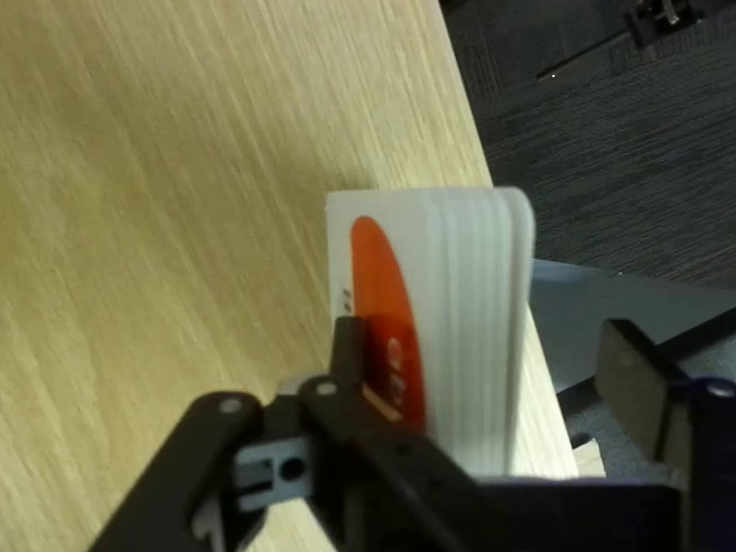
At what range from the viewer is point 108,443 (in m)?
0.197

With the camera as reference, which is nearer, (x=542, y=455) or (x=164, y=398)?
(x=164, y=398)

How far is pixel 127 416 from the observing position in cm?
19.7

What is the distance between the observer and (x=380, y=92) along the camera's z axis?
205 millimetres

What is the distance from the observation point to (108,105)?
183mm

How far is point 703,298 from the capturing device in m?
0.613

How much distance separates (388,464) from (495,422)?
0.147ft

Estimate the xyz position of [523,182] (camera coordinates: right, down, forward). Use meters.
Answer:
(0.298, -0.180, 1.126)

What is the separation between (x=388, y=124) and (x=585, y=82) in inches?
41.67

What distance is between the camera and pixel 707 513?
3.03 inches

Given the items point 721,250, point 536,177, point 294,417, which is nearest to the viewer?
point 294,417

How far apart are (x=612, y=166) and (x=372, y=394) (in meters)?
1.154

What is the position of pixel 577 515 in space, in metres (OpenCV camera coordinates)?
(0.031, 0.036, 0.088)

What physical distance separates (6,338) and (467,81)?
1.002 meters

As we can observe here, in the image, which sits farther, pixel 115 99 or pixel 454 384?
pixel 115 99

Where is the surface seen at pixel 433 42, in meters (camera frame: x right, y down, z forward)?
(0.023, -0.082, 0.208)

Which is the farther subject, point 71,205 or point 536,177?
point 536,177

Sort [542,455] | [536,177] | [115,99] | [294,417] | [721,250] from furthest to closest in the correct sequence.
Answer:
[721,250] → [536,177] → [542,455] → [115,99] → [294,417]

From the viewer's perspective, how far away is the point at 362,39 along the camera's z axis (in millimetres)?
201

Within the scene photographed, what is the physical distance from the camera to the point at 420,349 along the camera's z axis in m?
0.125

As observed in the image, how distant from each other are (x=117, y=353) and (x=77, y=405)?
2.1 cm

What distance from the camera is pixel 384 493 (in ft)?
0.289

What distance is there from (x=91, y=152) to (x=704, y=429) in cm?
17.7
